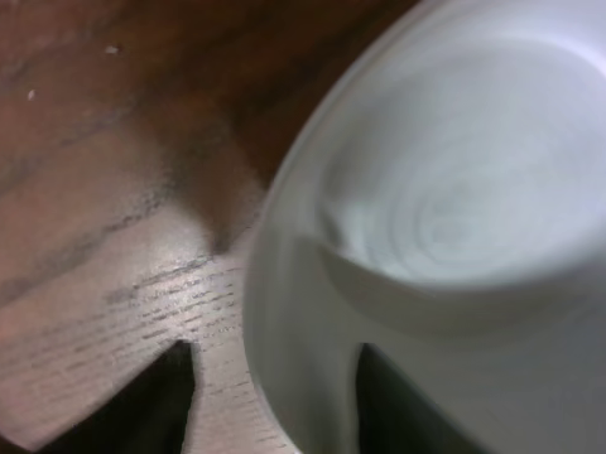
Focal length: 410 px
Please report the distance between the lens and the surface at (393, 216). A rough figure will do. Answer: 11 cm.
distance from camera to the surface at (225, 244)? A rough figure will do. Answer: 11 cm.
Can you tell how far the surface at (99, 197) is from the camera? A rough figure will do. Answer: 10 cm.
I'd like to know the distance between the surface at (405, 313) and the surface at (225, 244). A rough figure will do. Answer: 6 cm.
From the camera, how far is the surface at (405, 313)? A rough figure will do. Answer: 12 cm.
